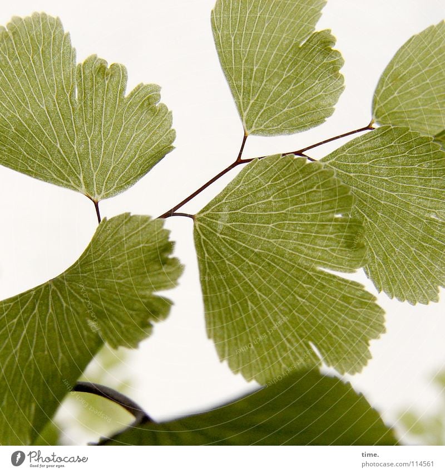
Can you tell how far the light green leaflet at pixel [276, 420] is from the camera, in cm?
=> Roughly 5.0 cm
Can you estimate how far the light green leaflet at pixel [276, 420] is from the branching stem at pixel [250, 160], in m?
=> Roughly 0.017 m
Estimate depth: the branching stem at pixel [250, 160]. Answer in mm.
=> Roughly 50 mm
